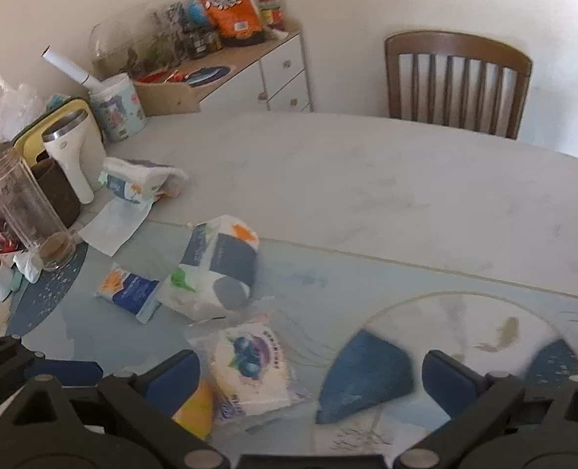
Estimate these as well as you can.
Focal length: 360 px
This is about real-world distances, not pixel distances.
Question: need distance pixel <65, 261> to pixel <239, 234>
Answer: 11.1 inches

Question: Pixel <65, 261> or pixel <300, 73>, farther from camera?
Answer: pixel <300, 73>

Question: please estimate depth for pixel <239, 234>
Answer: 14.6 inches

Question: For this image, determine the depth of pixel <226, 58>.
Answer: 37.2 inches

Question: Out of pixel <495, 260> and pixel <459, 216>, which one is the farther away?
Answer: pixel <459, 216>

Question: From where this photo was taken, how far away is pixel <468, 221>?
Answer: 15.1 inches

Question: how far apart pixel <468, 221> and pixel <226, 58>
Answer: 32.8 inches

